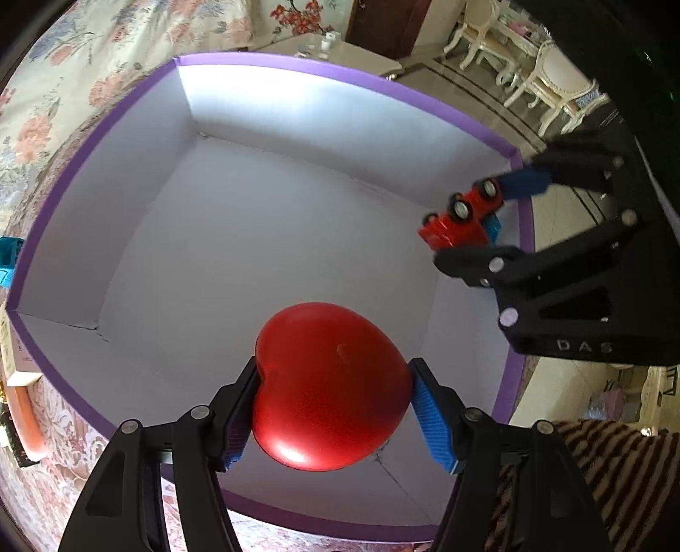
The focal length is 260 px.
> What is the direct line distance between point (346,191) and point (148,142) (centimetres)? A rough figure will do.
19cm
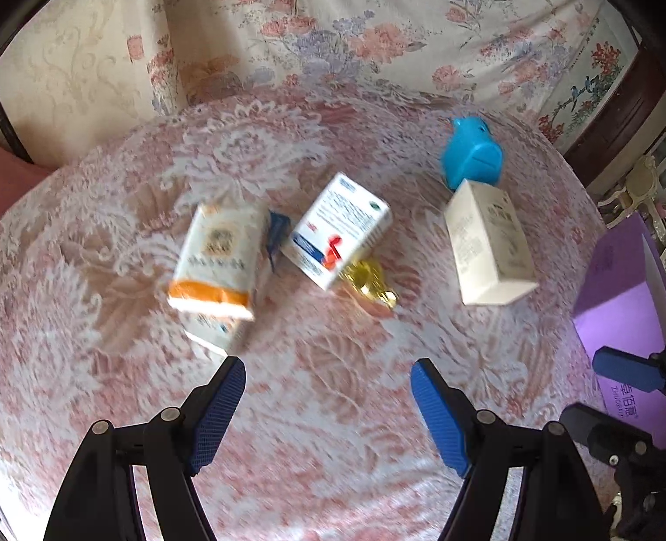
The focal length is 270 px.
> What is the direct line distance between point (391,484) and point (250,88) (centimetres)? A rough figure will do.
68cm
